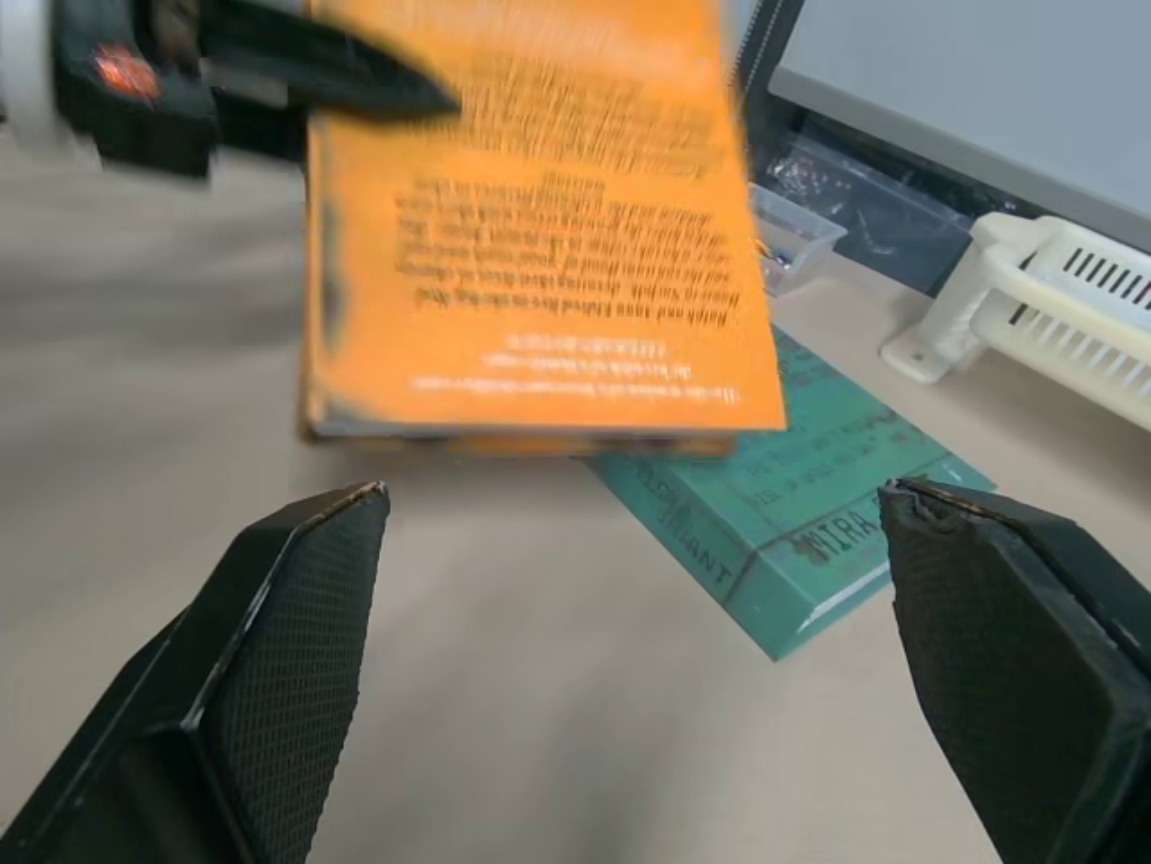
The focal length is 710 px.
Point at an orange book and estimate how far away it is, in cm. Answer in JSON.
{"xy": [533, 265], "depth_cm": 22.6}
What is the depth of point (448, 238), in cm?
21.9
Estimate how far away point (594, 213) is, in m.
0.238
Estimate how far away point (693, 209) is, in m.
0.252
